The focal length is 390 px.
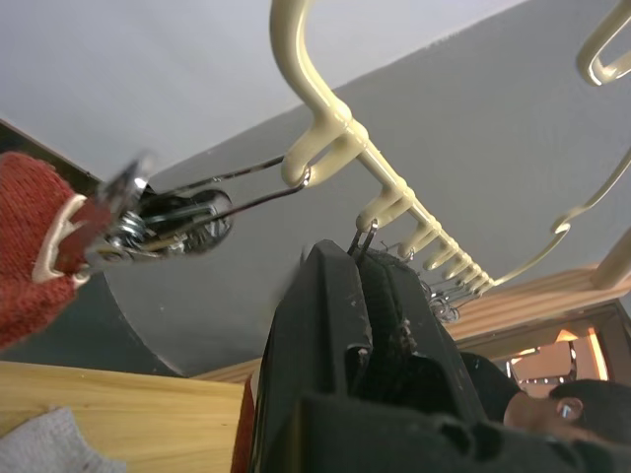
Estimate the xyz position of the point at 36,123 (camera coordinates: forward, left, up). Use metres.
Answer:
(0.866, 0.615, 0.253)

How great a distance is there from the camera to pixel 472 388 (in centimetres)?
6.1

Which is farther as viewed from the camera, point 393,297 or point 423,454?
point 393,297

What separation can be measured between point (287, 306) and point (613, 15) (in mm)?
190

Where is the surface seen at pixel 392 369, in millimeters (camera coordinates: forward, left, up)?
(65, -13, -22)

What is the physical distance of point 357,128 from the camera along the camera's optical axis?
10.0 centimetres

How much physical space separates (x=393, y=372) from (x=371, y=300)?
1.6 cm

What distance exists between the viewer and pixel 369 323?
0.222 feet

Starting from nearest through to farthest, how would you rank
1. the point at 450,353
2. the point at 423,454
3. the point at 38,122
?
1. the point at 423,454
2. the point at 450,353
3. the point at 38,122

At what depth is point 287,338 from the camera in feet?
0.223

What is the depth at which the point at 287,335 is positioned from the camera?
0.068 m

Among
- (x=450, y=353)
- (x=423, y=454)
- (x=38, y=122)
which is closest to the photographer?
(x=423, y=454)

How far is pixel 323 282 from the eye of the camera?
7.2cm

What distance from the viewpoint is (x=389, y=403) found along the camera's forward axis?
0.064 m

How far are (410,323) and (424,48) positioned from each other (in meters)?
0.933

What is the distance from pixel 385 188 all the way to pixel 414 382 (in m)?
0.064

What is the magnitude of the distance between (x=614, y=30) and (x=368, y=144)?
0.486ft

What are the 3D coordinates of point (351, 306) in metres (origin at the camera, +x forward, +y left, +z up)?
(0.069, -0.007, -0.012)

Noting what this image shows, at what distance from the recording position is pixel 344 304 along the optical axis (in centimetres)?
6.9

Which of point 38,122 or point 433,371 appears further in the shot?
point 38,122

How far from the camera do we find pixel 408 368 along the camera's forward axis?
0.063 meters

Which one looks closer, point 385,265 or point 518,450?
point 518,450
